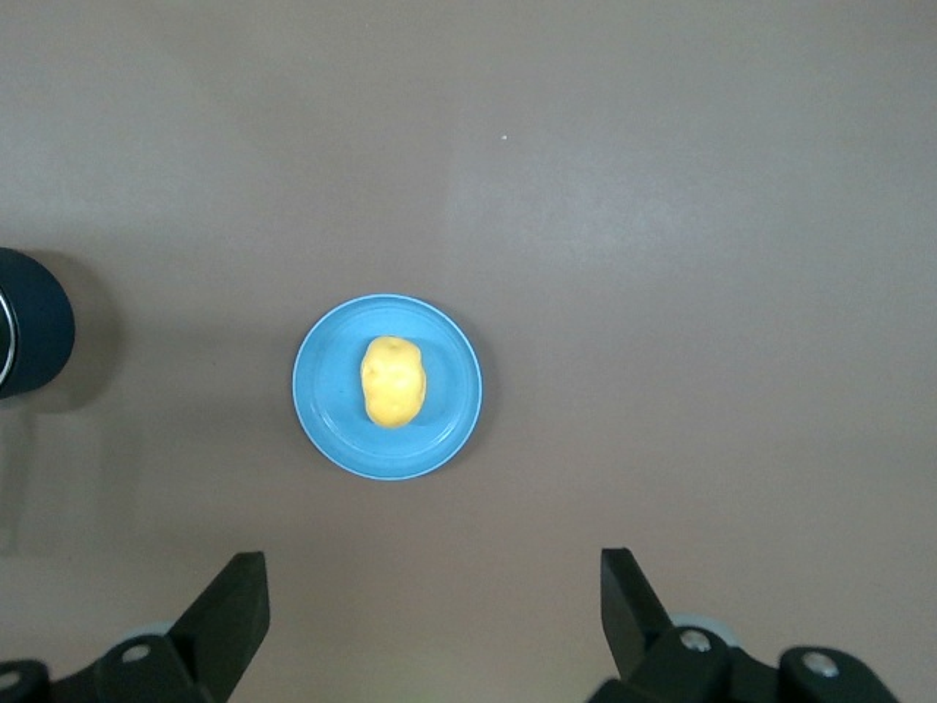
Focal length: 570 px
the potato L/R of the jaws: left
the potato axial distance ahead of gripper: 0.392 m
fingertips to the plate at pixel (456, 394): 0.437 m
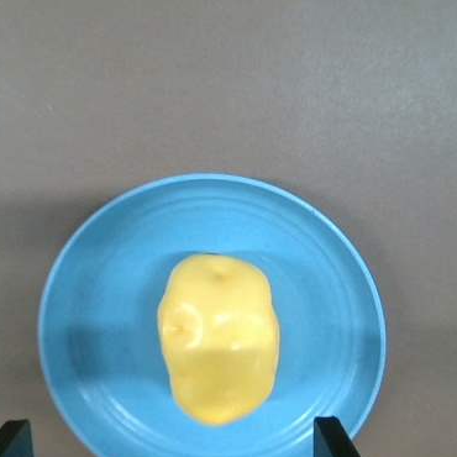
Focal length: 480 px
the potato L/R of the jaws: right
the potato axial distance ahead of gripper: 0.074 m
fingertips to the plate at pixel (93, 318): 0.141 m
